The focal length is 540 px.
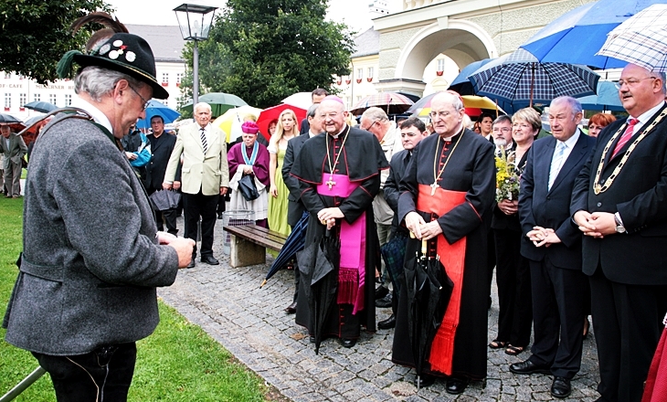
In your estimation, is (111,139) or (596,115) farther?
(596,115)

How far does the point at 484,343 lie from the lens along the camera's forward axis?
12.6 ft

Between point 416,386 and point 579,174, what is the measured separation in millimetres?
1909

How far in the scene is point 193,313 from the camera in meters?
5.41

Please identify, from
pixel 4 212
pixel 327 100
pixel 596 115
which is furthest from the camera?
pixel 4 212

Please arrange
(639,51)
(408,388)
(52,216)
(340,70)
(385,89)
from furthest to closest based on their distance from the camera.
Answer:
(340,70), (385,89), (408,388), (639,51), (52,216)

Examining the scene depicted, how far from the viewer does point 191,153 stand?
722 centimetres

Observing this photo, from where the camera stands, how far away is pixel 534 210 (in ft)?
13.3

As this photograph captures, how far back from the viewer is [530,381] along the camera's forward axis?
3.98 metres

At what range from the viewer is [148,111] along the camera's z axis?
13.7 meters

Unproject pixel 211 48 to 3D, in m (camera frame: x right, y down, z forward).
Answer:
(-5.96, -7.45, 26.33)

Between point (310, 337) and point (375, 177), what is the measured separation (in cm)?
154

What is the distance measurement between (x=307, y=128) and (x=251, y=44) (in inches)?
753

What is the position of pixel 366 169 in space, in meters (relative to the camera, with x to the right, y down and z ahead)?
(0.30, -0.28, 4.80)

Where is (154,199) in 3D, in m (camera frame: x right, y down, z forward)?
(-2.54, -0.02, 7.70)

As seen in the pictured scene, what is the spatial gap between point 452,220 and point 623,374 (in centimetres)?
141

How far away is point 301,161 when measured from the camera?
16.5ft

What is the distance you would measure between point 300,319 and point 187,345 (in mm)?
1014

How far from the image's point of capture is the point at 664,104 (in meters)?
3.24

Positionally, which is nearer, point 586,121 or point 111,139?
point 111,139

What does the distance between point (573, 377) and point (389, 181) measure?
2.39 metres

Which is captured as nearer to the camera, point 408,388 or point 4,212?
point 408,388

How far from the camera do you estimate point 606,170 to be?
133 inches
